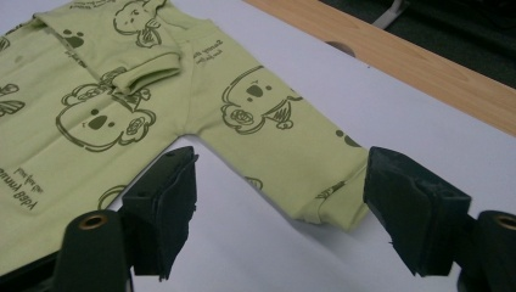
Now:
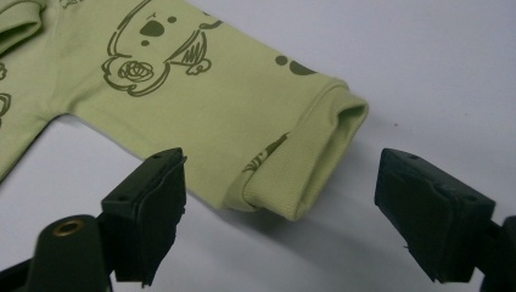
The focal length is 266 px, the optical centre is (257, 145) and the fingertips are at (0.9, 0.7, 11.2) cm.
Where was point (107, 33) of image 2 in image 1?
[223, 86]
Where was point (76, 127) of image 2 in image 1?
[196, 144]
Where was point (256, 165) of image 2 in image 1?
[325, 195]
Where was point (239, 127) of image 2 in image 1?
[309, 170]
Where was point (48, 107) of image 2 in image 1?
[182, 128]
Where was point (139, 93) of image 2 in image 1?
[243, 132]
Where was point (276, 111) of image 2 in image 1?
[334, 165]
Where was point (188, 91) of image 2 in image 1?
[276, 139]
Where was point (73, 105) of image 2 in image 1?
[201, 130]
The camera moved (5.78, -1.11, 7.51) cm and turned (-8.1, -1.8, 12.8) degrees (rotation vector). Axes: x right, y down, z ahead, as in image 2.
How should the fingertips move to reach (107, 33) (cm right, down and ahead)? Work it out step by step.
Match in image 1: (223, 86)
Lens distortion: small
With the camera's turn undone = (223, 86) rotated by (8.1, 1.8, -12.8) degrees = (213, 54)
Shift in x = 213 - 107 = 106 px
Pixels from centre = 213 - 257 = -44 px
Depth = (focal length * move right - pixels from centre * move ahead) / shift = (266 * 5.78 - (-44) * 7.51) / 106 = (1537.48 - (-330.44)) / 106 = 1867.92 / 106 = 17.6 cm
Right of the camera = (x - centre x) * depth / focal length = (107 - 257) * 17.6 / 266 = -9.9 cm
Down from the camera = (y - centre y) * depth / focal length = (33 - 145) * 17.6 / 266 = -7.4 cm
From the fingertips = (right, down, depth) - fingertips = (-9.9, -7.4, 17.6) - (0.9, 0.7, 11.2) = (-10.8, -8.1, 6.4) cm
Between the fingers? no
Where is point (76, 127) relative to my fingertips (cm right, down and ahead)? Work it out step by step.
Match in image 1: (196, 144)
Lens distortion: small
With the camera's turn undone = (196, 144) rotated by (8.1, 1.8, -12.8) degrees = (201, 119)
Shift in x = 201 - 76 = 125 px
Pixels from centre = 201 - 257 = -56 px
Depth = (focal length * move right - pixels from centre * move ahead) / shift = (266 * 5.78 - (-56) * 7.51) / 125 = (1537.48 - (-420.56)) / 125 = 1958.04 / 125 = 15.7 cm
Right of the camera = (x - centre x) * depth / focal length = (76 - 257) * 15.7 / 266 = -10.7 cm
Down from the camera = (y - centre y) * depth / focal length = (127 - 145) * 15.7 / 266 = -1.1 cm
From the fingertips = (right, down, depth) - fingertips = (-10.7, -1.1, 15.7) - (0.9, 0.7, 11.2) = (-11.6, -1.8, 4.5) cm
Between the fingers? no
